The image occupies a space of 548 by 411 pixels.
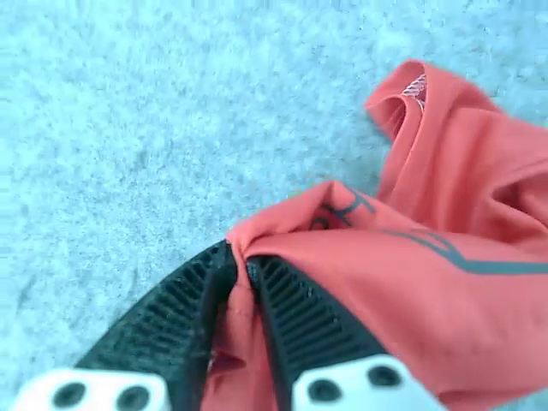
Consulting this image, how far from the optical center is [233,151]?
19.9 centimetres

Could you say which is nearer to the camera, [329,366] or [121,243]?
[329,366]

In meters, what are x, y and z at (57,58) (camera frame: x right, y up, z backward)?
(-0.108, 0.072, -0.200)

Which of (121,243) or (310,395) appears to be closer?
(310,395)

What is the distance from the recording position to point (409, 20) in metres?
0.20

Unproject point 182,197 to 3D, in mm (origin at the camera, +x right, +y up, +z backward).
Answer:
(-44, 1, -199)

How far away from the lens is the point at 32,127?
0.655 ft

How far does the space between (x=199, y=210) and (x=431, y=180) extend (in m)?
0.11

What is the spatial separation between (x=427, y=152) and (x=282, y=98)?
0.247 feet

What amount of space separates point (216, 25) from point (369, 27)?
0.256ft

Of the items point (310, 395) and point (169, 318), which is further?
point (169, 318)

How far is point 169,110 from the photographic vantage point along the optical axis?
7.86 inches

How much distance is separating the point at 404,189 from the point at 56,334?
184mm

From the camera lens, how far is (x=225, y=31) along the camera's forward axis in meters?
0.20

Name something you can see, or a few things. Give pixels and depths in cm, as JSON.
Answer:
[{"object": "red shirt", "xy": [444, 215], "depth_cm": 17.2}]

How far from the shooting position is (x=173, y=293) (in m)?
0.10

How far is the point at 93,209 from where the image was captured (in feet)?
0.65

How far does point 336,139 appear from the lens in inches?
7.82
